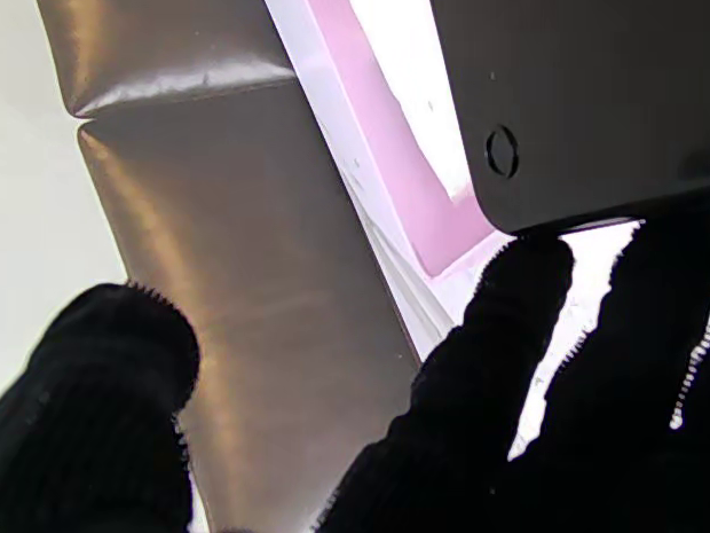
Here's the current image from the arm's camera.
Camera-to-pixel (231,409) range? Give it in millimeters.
approximately 511 millimeters
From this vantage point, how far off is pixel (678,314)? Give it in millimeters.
approximately 87 millimeters
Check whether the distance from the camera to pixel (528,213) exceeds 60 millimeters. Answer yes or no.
yes
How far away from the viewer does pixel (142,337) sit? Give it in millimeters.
approximately 85 millimeters
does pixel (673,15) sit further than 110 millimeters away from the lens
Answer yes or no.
no
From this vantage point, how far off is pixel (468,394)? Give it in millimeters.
approximately 101 millimeters
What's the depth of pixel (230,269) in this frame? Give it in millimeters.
approximately 546 millimeters
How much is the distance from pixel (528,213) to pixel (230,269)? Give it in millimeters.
approximately 455 millimeters
